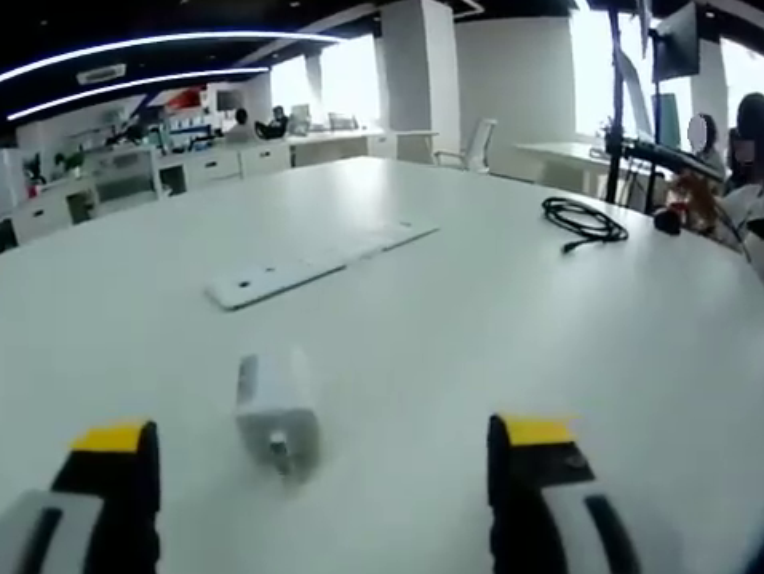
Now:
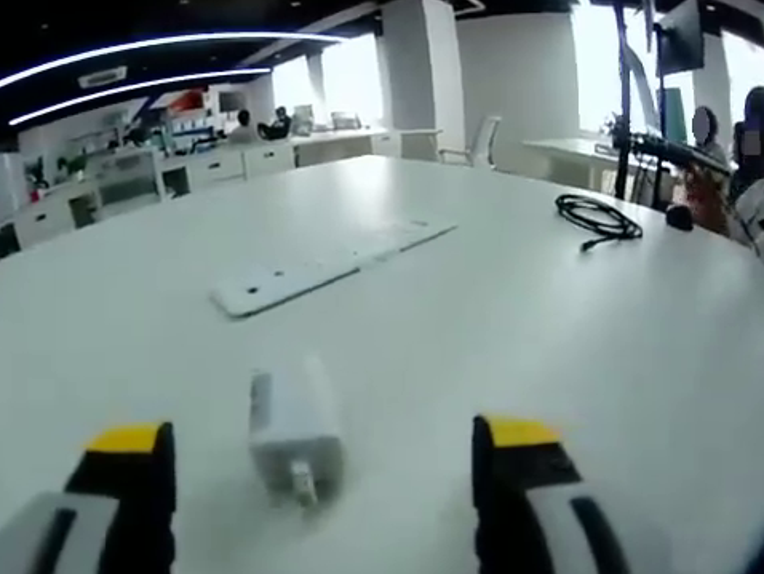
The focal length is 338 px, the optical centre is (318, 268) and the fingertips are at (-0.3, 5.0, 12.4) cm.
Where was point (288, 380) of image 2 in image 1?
[274, 369]
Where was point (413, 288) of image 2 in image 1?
[398, 286]
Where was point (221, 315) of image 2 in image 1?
[214, 308]
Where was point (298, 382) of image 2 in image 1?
[283, 372]
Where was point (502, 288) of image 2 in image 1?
[485, 287]
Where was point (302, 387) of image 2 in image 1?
[286, 376]
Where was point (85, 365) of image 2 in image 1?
[81, 358]
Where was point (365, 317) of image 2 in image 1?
[350, 312]
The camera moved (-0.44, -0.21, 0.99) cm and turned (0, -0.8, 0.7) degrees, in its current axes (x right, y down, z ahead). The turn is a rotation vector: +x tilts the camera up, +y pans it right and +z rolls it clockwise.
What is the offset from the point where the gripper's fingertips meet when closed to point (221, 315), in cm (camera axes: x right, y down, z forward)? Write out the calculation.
Same point in image 1: (214, 308)
Lens distortion: small
Without the rotation = (214, 308) rotated by (0, 0.8, -0.7) degrees = (220, 309)
Disparity in y = 309 - 315 = -6 px, too small to triangulate
Depth by eye ≈ 26.1 cm
Right of the camera ≈ -7.8 cm
Down from the camera ≈ 3.8 cm
From the fingertips = (right, down, depth) - fingertips = (-7.8, 3.8, 26.1) - (-0.3, 5.0, 12.4) = (-7.5, -1.2, 13.7) cm
If I closed now, would that point be between the fingertips? no
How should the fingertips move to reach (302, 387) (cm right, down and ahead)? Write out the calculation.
Same point in image 1: (286, 376)
Lens distortion: too large to triangulate
Depth by eye ≈ 13.2 cm
Right of the camera ≈ -0.6 cm
Down from the camera ≈ 4.9 cm
From the fingertips = (right, down, depth) - fingertips = (-0.6, 4.9, 13.2) - (-0.3, 5.0, 12.4) = (-0.3, -0.1, 0.8) cm
If I closed now, would that point be between the fingertips? maybe
